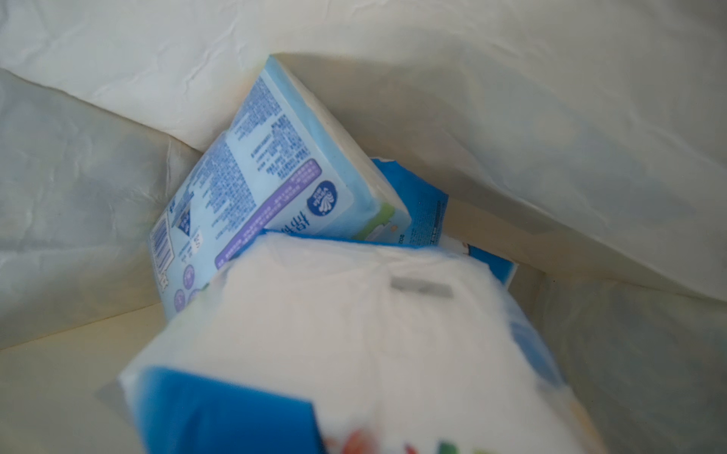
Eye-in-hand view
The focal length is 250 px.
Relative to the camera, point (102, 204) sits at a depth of 0.138 m.
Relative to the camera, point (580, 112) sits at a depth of 0.094 m.
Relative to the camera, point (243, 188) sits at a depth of 0.118 m.
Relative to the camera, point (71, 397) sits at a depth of 0.115 m.
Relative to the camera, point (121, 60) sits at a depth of 0.101 m.
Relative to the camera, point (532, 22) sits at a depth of 0.082 m.
